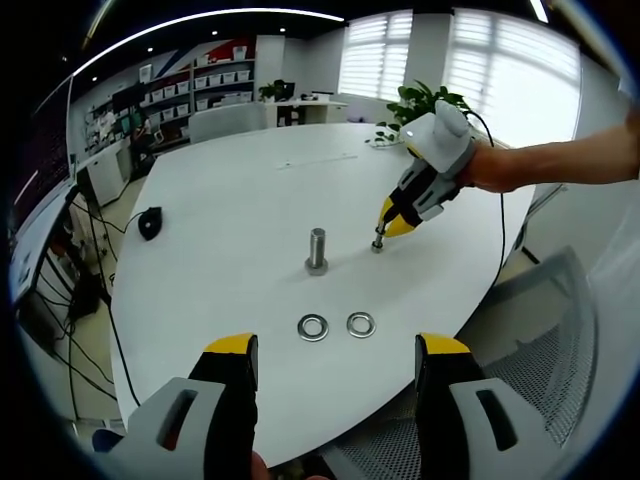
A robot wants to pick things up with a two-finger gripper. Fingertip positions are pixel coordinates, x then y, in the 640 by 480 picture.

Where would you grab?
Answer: [[301, 248], [332, 253]]

